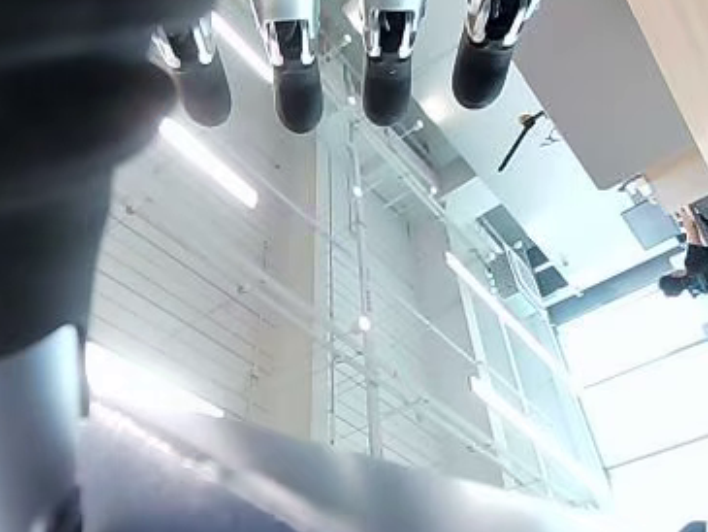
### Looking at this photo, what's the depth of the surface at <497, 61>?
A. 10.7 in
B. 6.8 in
B.

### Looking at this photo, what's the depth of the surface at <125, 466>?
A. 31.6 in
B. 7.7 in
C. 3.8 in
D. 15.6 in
C.

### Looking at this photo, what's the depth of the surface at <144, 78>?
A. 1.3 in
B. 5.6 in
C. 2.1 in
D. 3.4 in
C.

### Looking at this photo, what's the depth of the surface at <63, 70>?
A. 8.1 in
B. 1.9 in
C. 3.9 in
B.

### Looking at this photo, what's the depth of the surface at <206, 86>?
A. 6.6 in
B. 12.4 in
A.

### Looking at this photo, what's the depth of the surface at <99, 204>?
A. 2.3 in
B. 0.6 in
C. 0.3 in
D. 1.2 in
A.

